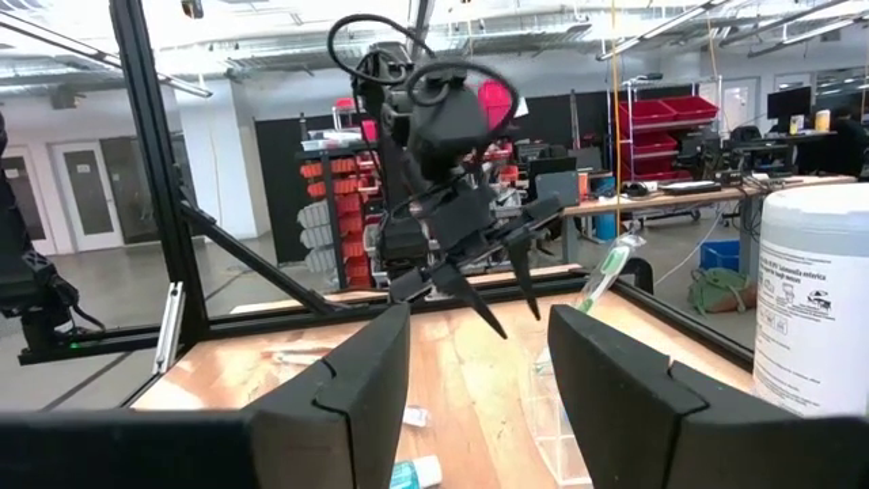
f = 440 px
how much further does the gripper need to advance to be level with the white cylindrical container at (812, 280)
Approximately 0.147 m.
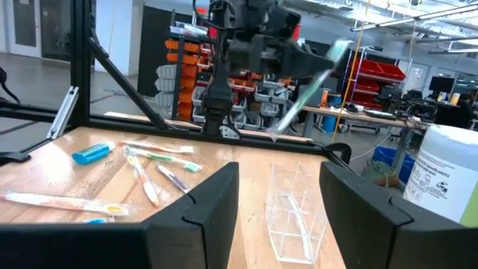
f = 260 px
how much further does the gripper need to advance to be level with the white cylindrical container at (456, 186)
Approximately 0.138 m.
